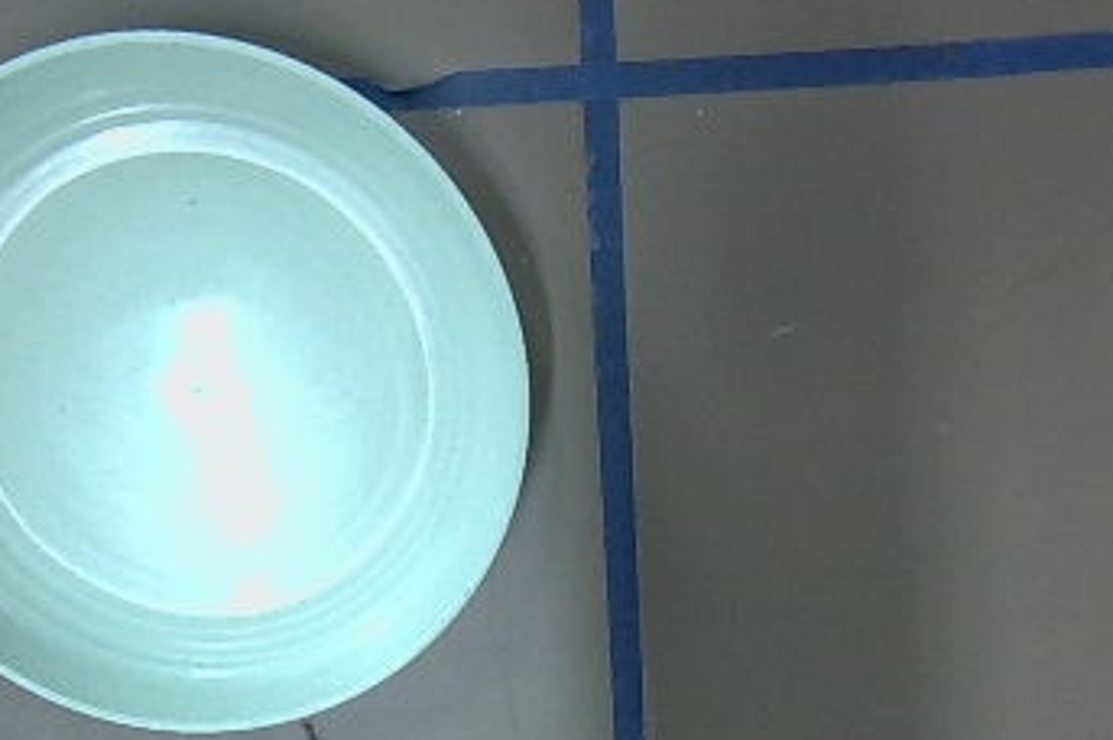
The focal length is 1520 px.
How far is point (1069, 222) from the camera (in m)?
0.45
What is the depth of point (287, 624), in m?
0.46
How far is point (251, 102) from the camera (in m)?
0.41
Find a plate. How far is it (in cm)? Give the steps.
Location: (180, 365)
Edge pixels: (175, 34), (175, 728)
Size in the image = 728 − 34 = 694 px
Real size ≈ 19.6 cm
Depth = focal length × real size ÷ size in the image = 1520 × 19.6 ÷ 694 = 42.9 cm
